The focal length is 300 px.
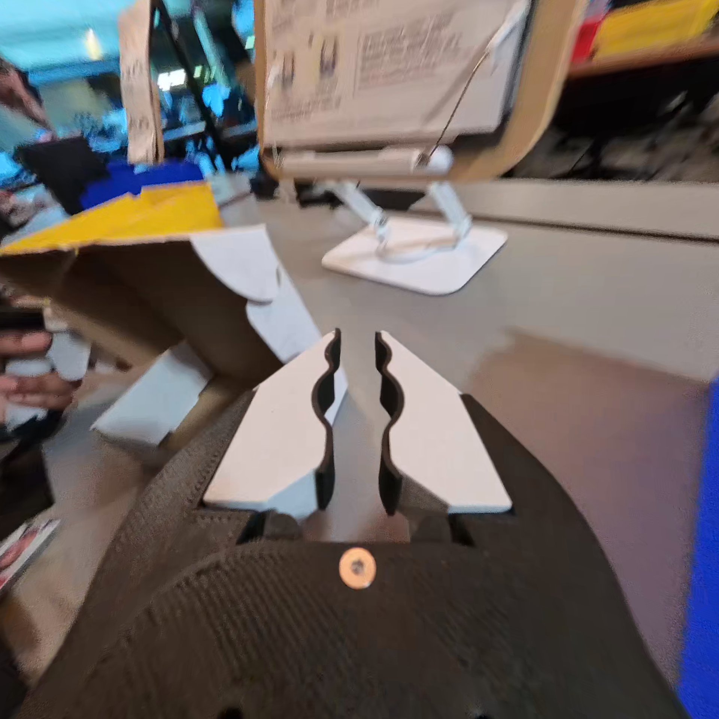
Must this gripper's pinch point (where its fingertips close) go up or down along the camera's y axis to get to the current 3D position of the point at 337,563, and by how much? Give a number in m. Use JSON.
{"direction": "down", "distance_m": 0.049}

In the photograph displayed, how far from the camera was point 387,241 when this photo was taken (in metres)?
0.446

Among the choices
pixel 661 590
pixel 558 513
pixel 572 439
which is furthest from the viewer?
pixel 572 439

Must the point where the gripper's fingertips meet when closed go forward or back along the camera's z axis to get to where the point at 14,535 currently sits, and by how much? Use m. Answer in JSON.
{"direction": "forward", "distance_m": 0.168}

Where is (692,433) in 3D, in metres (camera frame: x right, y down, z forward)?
(0.208, 0.046, 0.189)

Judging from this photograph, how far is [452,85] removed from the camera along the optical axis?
0.224m

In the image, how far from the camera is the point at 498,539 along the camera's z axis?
58 millimetres

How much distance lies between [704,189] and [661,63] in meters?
1.317

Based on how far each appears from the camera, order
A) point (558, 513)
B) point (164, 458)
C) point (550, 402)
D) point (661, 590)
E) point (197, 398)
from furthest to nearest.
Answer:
point (197, 398)
point (164, 458)
point (550, 402)
point (661, 590)
point (558, 513)

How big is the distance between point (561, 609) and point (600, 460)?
0.187 m

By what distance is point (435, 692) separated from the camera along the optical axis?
1.50 inches

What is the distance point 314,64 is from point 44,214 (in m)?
1.344

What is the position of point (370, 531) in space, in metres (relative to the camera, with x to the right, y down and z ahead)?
(0.007, 0.105, 0.183)

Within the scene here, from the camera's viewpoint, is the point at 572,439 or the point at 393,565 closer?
the point at 393,565

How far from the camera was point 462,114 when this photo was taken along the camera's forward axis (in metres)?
0.225

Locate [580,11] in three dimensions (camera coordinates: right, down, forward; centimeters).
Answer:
(13.3, -20.9, 18.1)

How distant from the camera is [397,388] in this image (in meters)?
0.098

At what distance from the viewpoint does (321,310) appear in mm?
367

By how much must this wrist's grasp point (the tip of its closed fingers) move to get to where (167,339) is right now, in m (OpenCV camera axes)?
(-0.159, -0.002, 0.098)

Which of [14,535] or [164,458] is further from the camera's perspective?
[14,535]

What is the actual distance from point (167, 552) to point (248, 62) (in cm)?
308.6

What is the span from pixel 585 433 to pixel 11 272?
0.378 meters

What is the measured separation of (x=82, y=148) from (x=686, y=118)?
4192 mm

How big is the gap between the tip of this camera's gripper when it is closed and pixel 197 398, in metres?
0.212

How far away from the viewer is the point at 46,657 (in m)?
0.175

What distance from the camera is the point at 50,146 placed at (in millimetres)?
802

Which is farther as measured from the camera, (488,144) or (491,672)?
(488,144)
